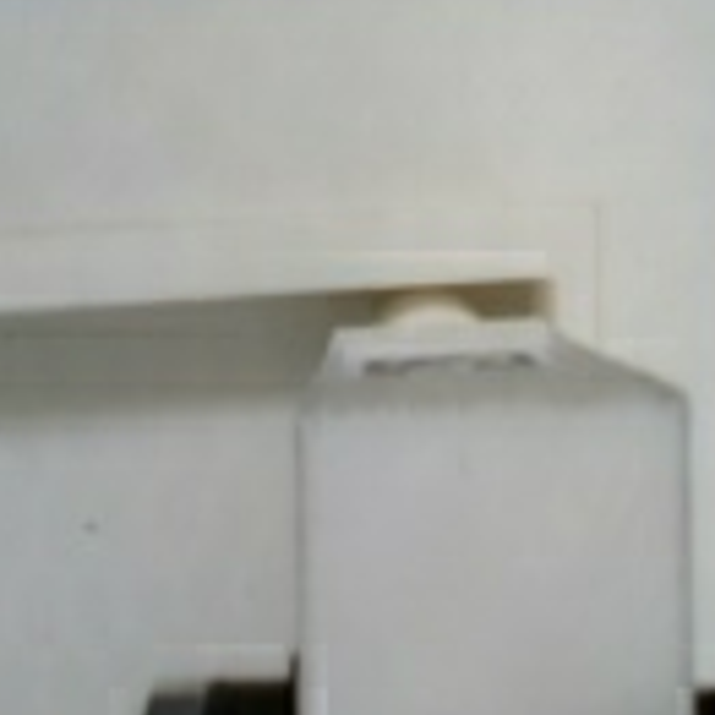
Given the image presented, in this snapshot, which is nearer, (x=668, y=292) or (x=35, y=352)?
(x=668, y=292)

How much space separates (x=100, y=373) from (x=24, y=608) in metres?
0.03

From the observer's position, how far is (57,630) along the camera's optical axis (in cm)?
16.3

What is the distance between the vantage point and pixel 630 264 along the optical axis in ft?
0.42

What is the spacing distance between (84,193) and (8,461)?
0.148 ft

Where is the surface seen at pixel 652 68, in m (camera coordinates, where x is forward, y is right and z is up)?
(0.125, 0.044, 0.024)

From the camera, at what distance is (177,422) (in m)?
0.16

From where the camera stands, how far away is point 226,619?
0.16m

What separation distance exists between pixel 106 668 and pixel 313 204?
6.9 centimetres

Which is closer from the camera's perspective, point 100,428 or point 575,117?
point 575,117

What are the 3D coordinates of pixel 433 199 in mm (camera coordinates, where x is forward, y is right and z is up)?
(128, 11, 13)

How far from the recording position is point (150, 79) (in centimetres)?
12.7

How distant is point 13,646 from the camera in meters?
0.16

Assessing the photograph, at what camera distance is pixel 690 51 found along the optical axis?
0.12 m

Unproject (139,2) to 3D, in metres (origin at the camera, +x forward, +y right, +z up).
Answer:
(0.126, -0.031, 0.029)

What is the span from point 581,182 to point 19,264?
0.08 m

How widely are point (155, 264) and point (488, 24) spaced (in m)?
0.05

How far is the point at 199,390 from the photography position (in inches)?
6.20

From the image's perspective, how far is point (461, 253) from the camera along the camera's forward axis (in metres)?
0.13

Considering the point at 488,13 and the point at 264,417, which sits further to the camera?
the point at 264,417
